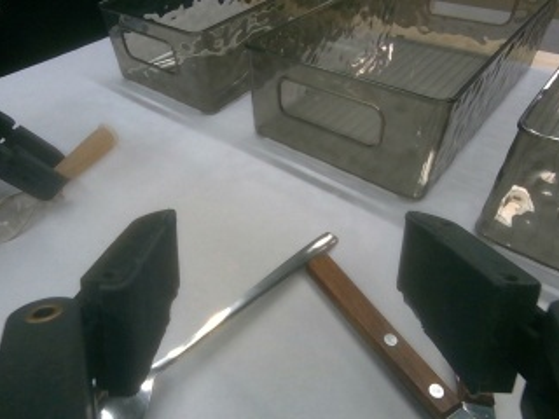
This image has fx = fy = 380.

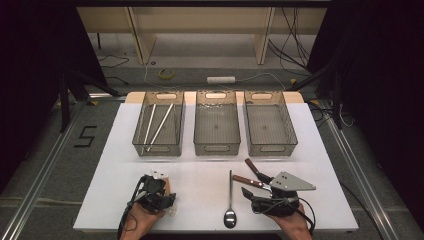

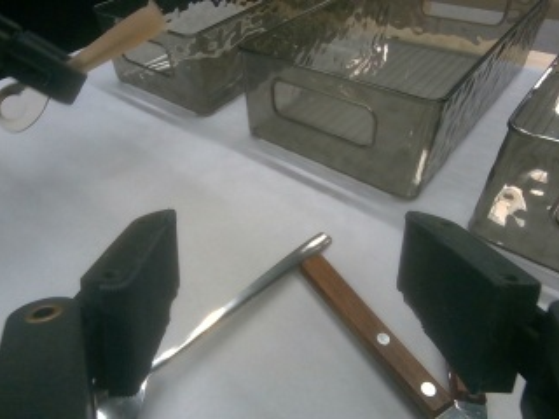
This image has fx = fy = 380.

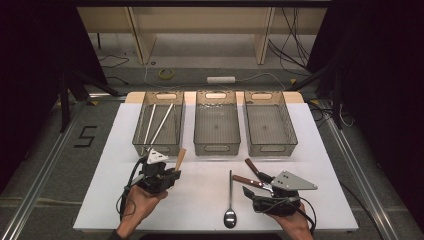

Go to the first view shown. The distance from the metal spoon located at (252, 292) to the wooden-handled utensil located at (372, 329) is 6.6 cm.
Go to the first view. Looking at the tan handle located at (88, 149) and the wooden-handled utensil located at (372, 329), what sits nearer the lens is the wooden-handled utensil.
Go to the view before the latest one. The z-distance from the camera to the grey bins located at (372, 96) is 22.9 cm.
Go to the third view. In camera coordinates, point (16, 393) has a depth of 4.6 cm.
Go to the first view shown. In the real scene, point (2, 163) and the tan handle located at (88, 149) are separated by 5.8 cm, point to point.
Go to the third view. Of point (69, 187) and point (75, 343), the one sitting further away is point (69, 187).
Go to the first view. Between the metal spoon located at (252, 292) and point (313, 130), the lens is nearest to the metal spoon located at (252, 292).
